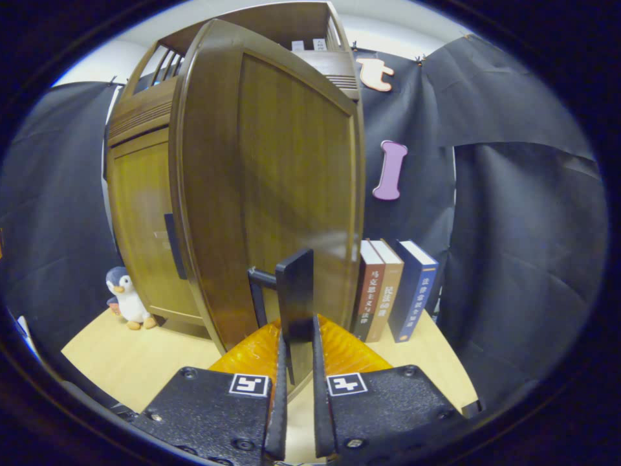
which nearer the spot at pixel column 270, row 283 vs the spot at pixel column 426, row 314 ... The spot at pixel column 270, row 283.
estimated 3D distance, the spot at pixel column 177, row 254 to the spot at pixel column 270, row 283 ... 28.5 cm.
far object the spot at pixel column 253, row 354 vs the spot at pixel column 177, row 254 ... The spot at pixel column 177, row 254.
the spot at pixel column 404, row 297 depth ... 45.3 cm.
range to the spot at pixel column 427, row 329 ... 48.5 cm.
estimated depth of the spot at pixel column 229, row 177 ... 11.7 cm.
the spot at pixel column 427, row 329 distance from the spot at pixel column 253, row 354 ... 61.0 cm.
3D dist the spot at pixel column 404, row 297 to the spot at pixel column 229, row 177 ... 49.2 cm.
